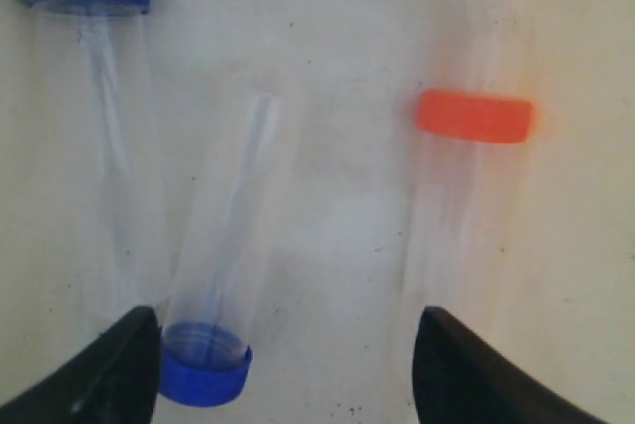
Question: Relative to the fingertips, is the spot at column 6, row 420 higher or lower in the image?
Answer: lower

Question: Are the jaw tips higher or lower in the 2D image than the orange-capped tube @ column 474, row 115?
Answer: lower

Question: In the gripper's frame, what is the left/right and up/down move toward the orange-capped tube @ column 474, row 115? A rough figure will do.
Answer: right 6 centimetres, up 4 centimetres

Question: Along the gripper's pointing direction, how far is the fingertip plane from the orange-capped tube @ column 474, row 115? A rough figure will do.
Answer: 6 centimetres

